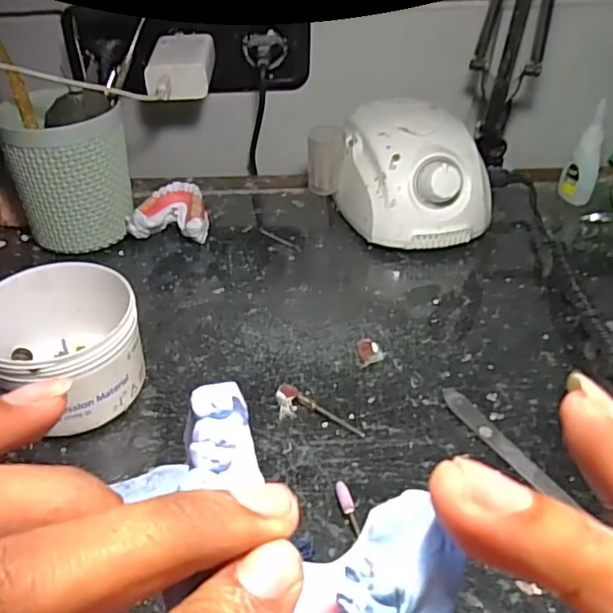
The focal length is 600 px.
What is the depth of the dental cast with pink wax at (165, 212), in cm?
50.9
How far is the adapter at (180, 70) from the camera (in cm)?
52.0
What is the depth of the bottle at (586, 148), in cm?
50.7
